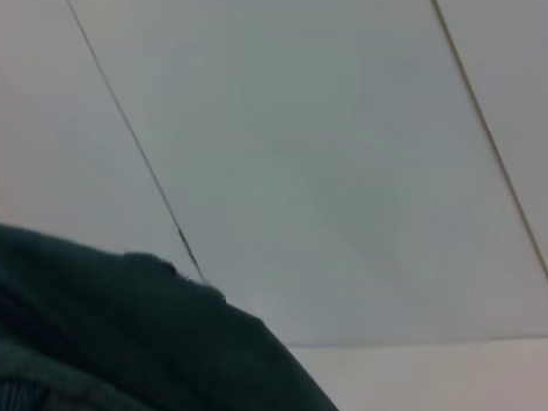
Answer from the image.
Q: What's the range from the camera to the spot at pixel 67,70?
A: approximately 69.7cm
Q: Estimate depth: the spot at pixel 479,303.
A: approximately 52.5cm
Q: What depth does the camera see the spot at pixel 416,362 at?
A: approximately 57.0cm
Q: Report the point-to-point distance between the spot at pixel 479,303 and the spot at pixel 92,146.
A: approximately 41.6cm
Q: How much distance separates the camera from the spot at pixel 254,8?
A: approximately 52.2cm
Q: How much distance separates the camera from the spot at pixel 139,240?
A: approximately 74.3cm
